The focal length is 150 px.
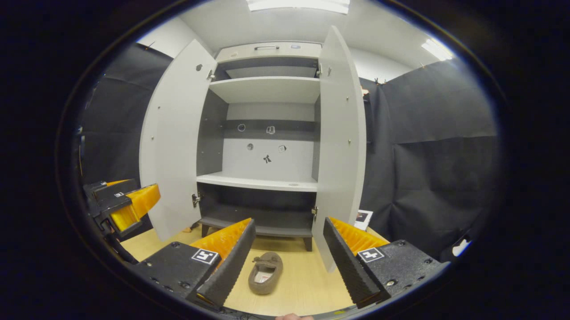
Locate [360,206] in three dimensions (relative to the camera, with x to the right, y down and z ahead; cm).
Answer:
(59.2, 39.0, 96.3)

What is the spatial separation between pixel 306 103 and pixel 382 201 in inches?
39.79

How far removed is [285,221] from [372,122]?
1003mm

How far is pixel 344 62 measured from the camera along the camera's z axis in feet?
0.667

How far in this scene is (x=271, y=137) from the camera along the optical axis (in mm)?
711

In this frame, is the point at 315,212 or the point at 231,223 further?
the point at 231,223

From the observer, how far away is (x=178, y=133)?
0.345 m

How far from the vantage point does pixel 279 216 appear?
615 mm

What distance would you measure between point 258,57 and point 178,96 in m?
0.386

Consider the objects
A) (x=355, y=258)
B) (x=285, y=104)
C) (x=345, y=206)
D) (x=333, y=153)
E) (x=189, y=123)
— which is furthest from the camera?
(x=285, y=104)

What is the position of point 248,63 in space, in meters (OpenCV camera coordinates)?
(-0.170, -0.526, 0.490)

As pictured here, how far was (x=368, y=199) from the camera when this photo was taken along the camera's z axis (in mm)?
951

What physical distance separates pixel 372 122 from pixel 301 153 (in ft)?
2.289

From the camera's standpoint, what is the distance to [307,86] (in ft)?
1.646

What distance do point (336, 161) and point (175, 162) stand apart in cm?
45.2

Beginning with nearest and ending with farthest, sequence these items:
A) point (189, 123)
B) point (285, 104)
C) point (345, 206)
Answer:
point (345, 206), point (189, 123), point (285, 104)

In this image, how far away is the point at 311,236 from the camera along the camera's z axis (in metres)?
0.468

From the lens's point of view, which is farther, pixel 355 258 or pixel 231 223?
pixel 231 223

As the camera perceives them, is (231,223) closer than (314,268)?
No

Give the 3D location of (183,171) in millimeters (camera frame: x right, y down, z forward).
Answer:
(-340, 30, 388)

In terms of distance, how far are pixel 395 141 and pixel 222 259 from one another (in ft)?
4.109

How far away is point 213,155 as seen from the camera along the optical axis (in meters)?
0.616

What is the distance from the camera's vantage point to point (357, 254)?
0.215ft
